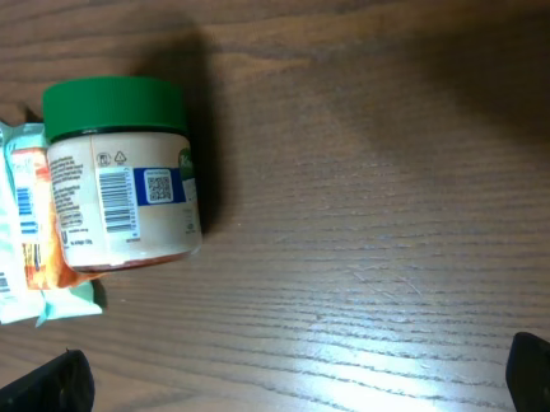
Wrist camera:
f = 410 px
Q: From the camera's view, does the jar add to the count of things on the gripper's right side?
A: no
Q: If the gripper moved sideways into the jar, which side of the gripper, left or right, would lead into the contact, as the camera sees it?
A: left
